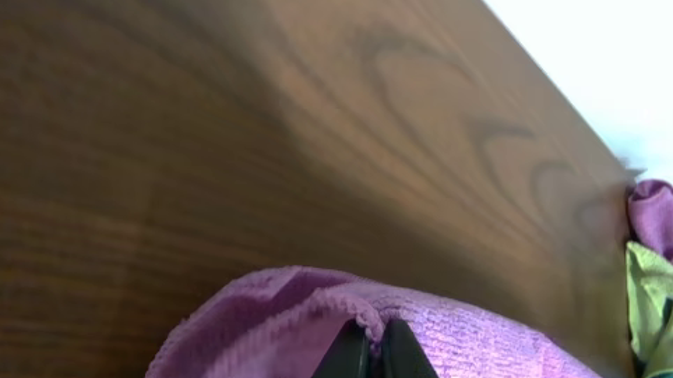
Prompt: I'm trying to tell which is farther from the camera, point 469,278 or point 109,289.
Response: Point 469,278 is further away.

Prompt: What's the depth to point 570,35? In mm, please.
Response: Somewhere near 359 millimetres.

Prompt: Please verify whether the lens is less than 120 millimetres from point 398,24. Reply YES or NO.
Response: NO

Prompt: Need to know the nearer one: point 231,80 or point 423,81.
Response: Point 231,80 is closer.

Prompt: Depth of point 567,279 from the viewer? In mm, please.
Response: About 396 millimetres.

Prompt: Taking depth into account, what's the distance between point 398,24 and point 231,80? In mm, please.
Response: Looks like 117 millimetres.

